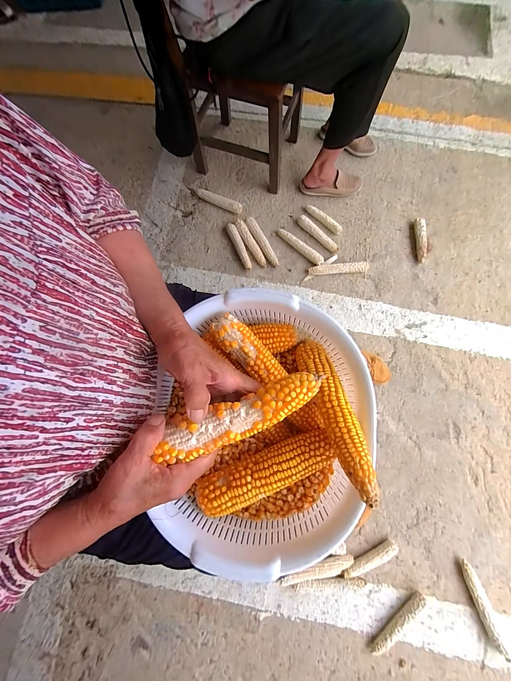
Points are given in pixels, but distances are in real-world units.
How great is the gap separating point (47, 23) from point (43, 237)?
1.877m

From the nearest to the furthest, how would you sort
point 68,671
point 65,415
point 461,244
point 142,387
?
1. point 65,415
2. point 142,387
3. point 68,671
4. point 461,244

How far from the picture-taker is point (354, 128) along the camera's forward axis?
721 mm

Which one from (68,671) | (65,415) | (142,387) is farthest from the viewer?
(68,671)

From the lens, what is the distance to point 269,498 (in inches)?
13.53

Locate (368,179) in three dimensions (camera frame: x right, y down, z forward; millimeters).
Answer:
(432, -613, 972)

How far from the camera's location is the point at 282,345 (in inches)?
13.95

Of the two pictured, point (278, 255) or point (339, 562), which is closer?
point (339, 562)

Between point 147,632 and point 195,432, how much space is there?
0.784m

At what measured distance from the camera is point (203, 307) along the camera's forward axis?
13.41 inches

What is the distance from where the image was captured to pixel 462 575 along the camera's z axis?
2.257ft

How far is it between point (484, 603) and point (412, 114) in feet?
5.307

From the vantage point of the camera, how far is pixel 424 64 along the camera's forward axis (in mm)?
1063

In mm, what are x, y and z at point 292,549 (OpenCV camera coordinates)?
(41, 229, 279)

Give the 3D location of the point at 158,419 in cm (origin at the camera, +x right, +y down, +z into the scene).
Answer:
(-10.3, 8.4, 27.0)

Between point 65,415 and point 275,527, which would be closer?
point 65,415

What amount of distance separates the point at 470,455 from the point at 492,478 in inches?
3.15

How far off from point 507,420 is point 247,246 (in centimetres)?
99.2

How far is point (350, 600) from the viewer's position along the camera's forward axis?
2.225 ft

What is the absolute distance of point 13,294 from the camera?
7.32 inches

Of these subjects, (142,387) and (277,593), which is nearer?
(142,387)

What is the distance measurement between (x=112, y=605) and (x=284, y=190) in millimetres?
1360

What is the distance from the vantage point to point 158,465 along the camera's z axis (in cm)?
25.8
